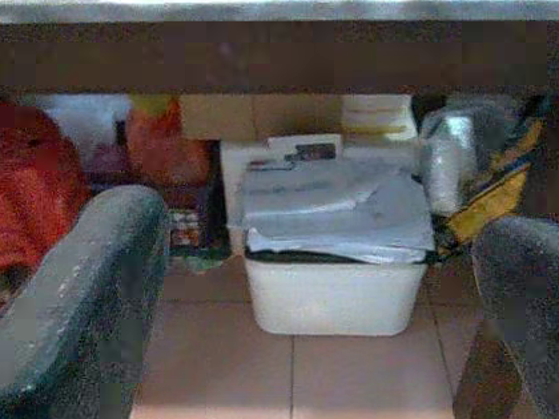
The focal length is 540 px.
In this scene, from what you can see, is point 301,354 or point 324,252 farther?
point 301,354

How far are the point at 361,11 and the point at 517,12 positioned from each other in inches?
4.80

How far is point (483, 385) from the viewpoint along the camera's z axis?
79.4cm

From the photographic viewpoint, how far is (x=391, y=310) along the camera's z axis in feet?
3.280

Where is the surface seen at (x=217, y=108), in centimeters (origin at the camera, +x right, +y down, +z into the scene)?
(-11.6, -19.1, 101.2)

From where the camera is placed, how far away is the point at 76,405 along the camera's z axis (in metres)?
0.064

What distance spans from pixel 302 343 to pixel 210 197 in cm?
35.7

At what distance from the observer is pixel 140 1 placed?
41.5 centimetres

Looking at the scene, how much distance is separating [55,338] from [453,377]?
1.023m

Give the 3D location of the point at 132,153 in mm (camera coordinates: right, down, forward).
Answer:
(-304, -117, 1122)

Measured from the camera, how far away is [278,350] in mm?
1043

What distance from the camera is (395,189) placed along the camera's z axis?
0.970 metres

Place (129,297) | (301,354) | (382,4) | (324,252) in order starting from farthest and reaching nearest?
(301,354), (324,252), (382,4), (129,297)

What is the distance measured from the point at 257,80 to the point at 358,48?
0.095 meters

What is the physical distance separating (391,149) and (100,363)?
1.001 m

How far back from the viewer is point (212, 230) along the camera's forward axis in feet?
3.924

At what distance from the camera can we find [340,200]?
93.8cm

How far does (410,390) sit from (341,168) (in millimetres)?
419

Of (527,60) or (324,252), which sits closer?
(527,60)

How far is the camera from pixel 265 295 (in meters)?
0.989

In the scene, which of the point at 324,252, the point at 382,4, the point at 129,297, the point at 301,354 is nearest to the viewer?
the point at 129,297

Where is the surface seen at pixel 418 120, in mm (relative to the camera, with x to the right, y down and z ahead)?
(294, -189, 1126)
